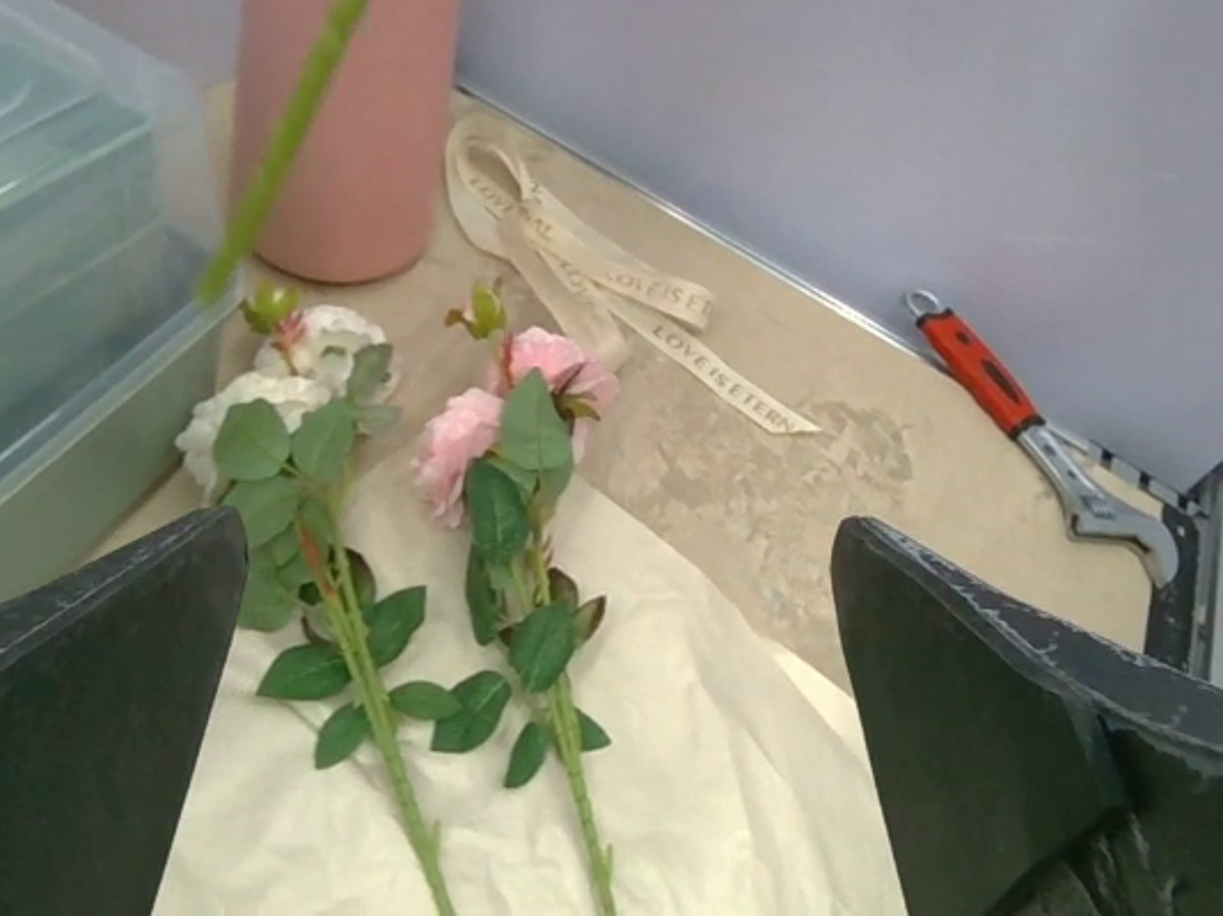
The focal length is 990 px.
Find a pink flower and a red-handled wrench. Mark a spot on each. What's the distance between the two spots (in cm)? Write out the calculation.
Pink flower: pixel (461, 433), depth ≈ 48.1 cm
Red-handled wrench: pixel (1102, 520), depth ≈ 62.7 cm
Difference in the image plane ≈ 39.5 cm
Depth difference = 62.7 - 48.1 = 14.6 cm
Distance = sqrt(difference in the image plane^2 + depth difference^2) = sqrt(39.5^2 + 14.6^2) = 42.1 cm
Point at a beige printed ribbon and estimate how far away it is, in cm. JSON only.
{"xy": [596, 285], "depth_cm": 64.7}
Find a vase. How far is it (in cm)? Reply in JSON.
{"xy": [346, 230], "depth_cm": 56.2}
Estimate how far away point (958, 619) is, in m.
0.100
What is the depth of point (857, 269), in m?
0.750
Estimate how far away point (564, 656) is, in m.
0.449
